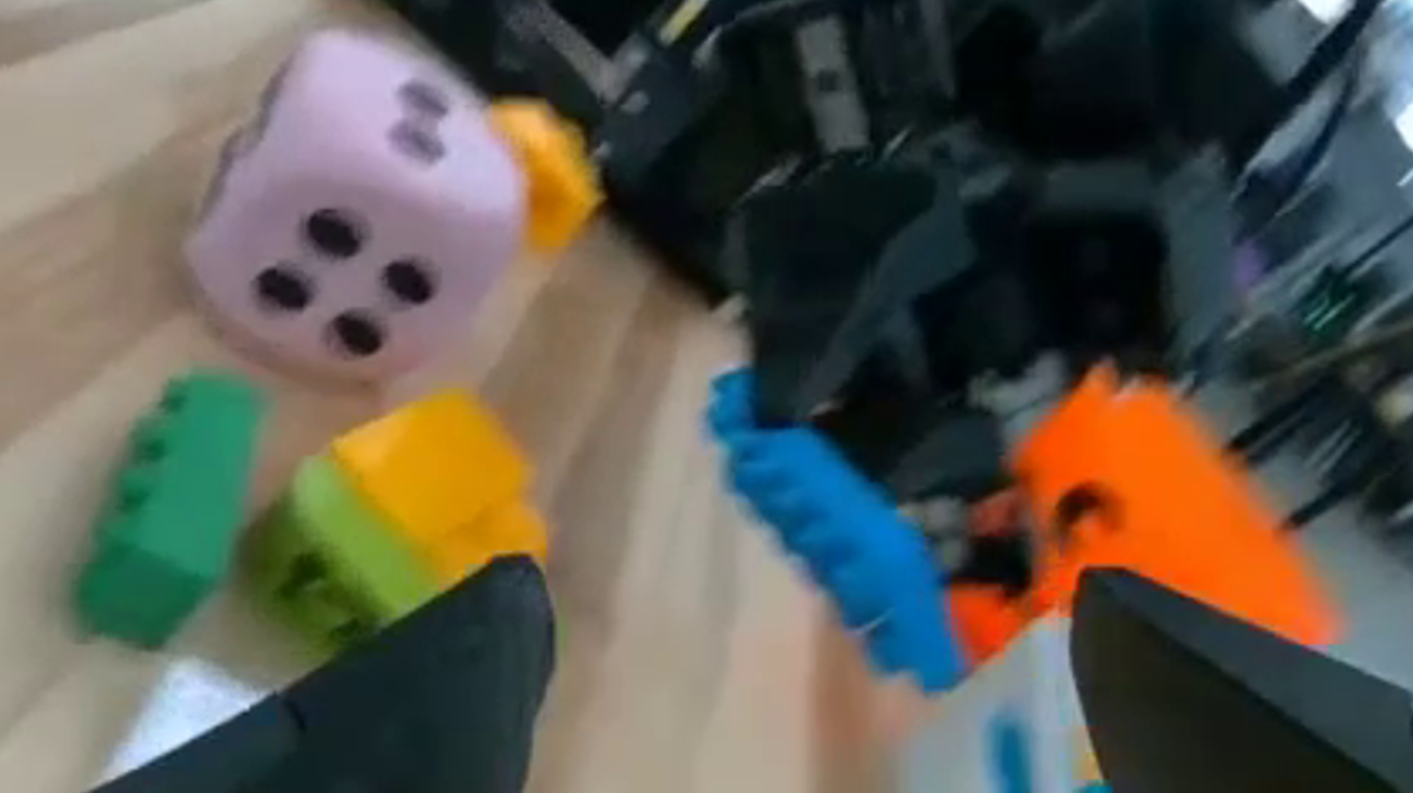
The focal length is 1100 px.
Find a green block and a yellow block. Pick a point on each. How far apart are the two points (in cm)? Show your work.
Green block: pixel (173, 511), depth ≈ 24.2 cm
Yellow block: pixel (433, 460), depth ≈ 31.1 cm
Gap in the image plane ≈ 4.1 cm
Depth gap = 31.1 - 24.2 = 6.9 cm
Straight-line distance = sqrt(gap in the image plane^2 + depth gap^2) = sqrt(4.1^2 + 6.9^2) = 8.0 cm
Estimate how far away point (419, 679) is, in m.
0.078
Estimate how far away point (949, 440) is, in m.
0.295
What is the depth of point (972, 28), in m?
0.371
